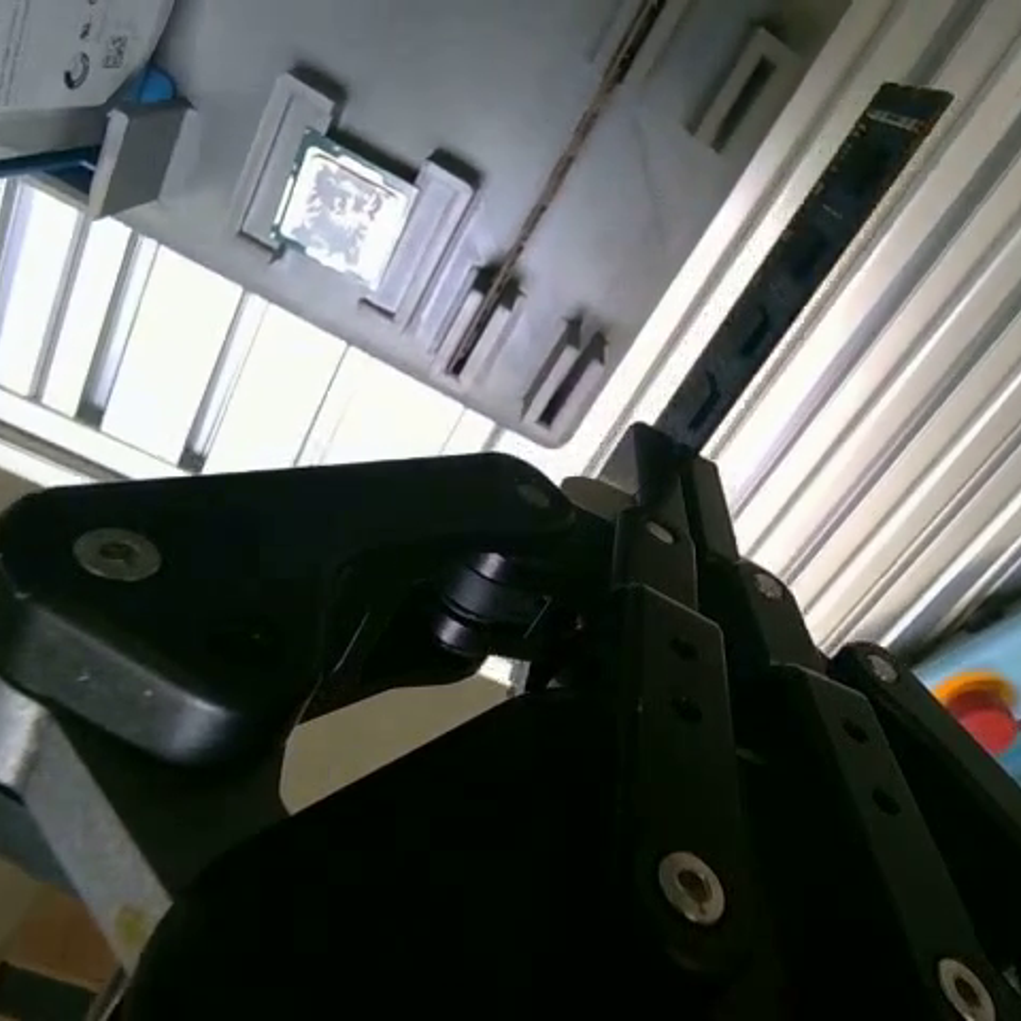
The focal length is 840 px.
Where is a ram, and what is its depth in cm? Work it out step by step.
Location: (805, 243)
Endpoints: (674, 433), (919, 89)
Span in the image = sqrt((919 - 674)^2 + (433 - 89)^2) = 422 px
True span ≈ 7.2 cm
Distance from the camera = focal length * true span / span in the image = 840 * 7.2 / 422 = 14.3 cm
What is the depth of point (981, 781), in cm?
9.8
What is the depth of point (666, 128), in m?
0.268
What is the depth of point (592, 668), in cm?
9.3
